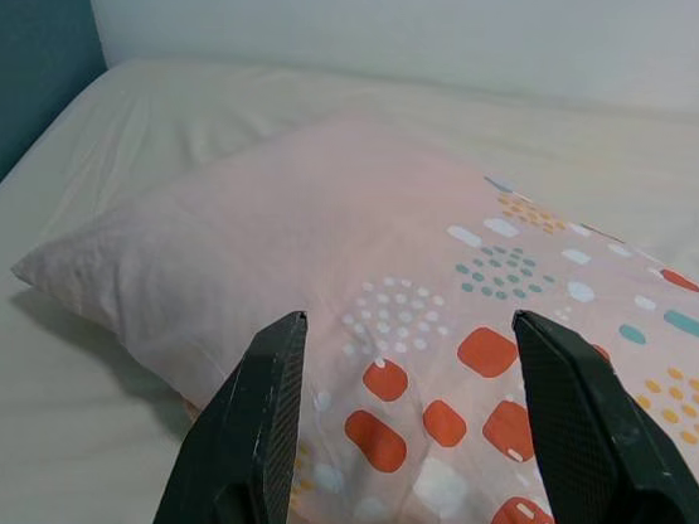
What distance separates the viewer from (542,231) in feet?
1.233

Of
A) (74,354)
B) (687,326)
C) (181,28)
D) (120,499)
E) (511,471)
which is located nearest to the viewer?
(511,471)

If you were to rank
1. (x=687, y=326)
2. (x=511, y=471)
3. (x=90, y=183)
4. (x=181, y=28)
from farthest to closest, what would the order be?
(x=181, y=28)
(x=90, y=183)
(x=687, y=326)
(x=511, y=471)

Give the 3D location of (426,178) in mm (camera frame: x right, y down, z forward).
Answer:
(62, -67, 412)

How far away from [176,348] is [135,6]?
0.729 meters

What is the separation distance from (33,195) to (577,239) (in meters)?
0.590

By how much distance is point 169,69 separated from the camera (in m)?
0.854

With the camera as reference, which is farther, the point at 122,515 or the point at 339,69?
the point at 339,69

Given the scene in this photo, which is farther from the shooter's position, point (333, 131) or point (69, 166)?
point (69, 166)

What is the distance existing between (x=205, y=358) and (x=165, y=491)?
0.274 metres

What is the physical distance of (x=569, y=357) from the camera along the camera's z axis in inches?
3.43

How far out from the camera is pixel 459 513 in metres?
0.250

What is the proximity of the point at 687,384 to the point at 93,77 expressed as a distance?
3.015 feet

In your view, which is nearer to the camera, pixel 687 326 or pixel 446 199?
pixel 687 326

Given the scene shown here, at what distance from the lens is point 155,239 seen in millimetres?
376

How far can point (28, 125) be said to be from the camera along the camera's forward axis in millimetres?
695

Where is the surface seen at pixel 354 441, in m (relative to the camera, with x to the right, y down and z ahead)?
(0.003, 0.098, 0.278)

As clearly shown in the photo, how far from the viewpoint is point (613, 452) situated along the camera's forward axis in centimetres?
7.0

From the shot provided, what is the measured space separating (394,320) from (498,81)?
744 millimetres

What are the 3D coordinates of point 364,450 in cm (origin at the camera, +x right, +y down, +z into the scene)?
(0.8, 10.2, 27.5)

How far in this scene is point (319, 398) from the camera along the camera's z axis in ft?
0.950

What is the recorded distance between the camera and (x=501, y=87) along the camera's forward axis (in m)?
0.915

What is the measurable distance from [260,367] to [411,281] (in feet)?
0.787
